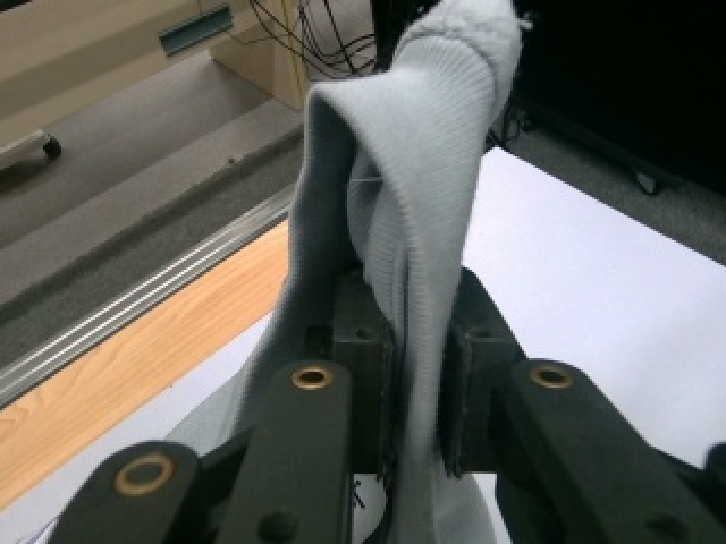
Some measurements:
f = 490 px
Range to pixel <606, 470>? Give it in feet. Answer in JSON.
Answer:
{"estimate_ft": 0.2}
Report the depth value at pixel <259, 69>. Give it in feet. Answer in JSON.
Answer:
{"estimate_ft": 5.3}
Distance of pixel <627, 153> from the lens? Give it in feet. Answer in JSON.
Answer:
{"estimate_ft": 4.1}
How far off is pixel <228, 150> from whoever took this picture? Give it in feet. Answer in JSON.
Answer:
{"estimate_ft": 5.0}
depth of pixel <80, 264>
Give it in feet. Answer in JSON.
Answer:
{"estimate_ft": 4.3}
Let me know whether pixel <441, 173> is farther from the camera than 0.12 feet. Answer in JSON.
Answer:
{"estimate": true}
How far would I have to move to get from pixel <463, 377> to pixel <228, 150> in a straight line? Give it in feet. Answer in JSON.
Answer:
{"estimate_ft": 5.1}
